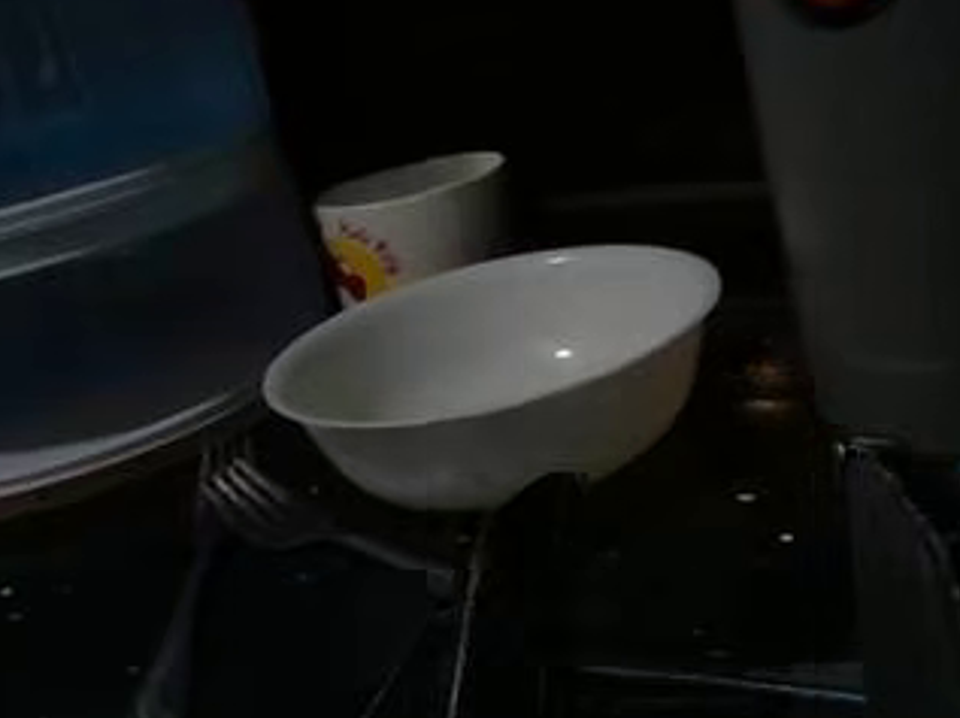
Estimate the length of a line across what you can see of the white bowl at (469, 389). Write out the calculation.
Actual size: about 12.5 cm
Endpoints: (309, 433), (701, 326)
Size in the image = sqrt((701 - 309)^2 + (433 - 326)^2) = 406 px
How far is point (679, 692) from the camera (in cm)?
29.2
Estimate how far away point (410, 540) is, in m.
0.382
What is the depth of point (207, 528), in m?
0.421
